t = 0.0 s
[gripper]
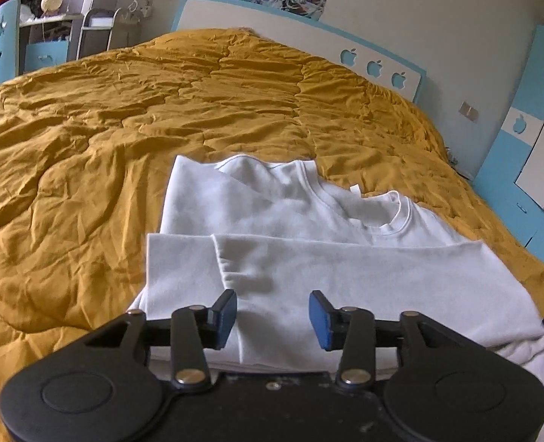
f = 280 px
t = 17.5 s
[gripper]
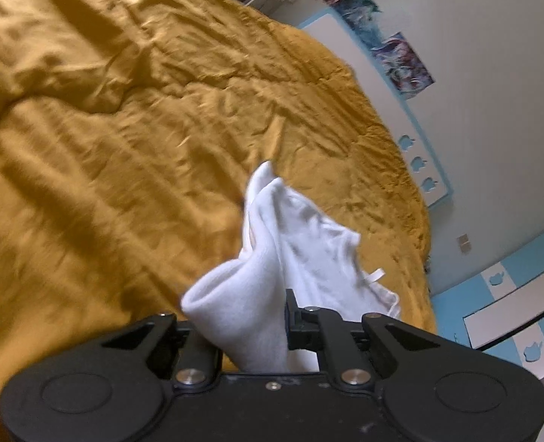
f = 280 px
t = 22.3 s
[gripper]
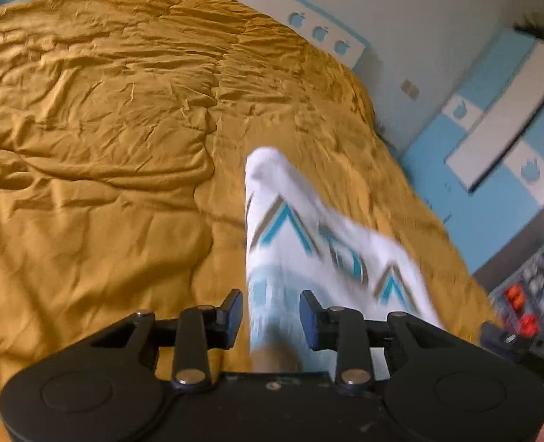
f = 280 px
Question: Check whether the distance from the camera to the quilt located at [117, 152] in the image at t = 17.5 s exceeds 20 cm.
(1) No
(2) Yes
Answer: 1

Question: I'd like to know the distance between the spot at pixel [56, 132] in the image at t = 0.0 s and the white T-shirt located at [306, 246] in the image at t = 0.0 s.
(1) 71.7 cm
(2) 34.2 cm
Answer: 2

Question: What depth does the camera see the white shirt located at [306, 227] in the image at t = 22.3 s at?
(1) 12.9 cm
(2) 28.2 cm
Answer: 2

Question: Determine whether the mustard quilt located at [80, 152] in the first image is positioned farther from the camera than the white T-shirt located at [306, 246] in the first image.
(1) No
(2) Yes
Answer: 2

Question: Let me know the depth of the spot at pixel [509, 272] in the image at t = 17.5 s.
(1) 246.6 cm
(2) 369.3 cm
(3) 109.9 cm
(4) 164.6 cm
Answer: 4

